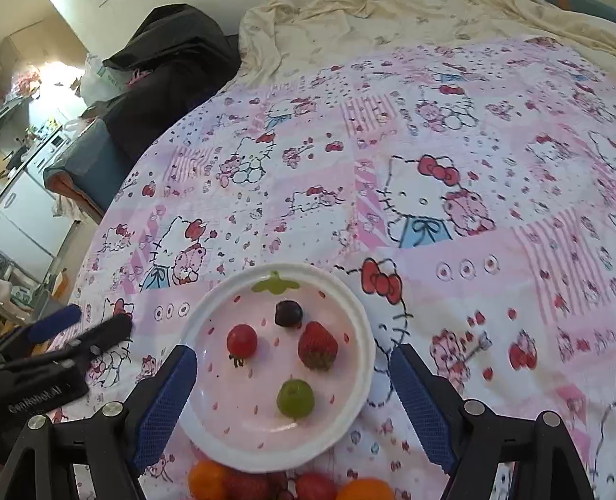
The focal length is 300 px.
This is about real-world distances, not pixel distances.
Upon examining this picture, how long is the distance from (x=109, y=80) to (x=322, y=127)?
96.2 cm

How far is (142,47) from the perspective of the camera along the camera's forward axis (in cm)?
83.3

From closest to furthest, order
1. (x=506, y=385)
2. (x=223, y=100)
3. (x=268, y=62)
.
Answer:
(x=506, y=385), (x=223, y=100), (x=268, y=62)

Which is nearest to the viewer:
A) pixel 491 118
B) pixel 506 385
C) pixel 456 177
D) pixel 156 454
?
pixel 156 454

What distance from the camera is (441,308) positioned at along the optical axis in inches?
8.72

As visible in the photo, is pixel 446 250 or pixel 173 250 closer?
pixel 446 250

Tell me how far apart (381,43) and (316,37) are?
0.367 meters

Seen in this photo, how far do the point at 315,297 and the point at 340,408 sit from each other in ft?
0.352

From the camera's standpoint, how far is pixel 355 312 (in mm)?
248

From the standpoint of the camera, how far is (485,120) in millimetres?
333

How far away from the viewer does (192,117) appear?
22.88 inches

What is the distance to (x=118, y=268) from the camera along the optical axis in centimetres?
37.9

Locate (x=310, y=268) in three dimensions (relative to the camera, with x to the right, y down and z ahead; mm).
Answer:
(2, 18, 285)

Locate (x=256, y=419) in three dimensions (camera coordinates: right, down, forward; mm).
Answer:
(-45, 152, 233)

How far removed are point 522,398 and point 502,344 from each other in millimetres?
48

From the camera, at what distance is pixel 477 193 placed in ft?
0.891

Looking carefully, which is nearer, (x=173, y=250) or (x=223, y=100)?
(x=173, y=250)

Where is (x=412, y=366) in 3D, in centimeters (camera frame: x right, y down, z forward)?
(3.7, 4.0, 9.3)

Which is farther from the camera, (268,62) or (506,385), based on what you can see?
(268,62)

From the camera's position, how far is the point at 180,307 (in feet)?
1.049

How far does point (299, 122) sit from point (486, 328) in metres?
0.432

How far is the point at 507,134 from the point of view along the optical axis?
30.4cm

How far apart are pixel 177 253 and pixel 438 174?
0.339m
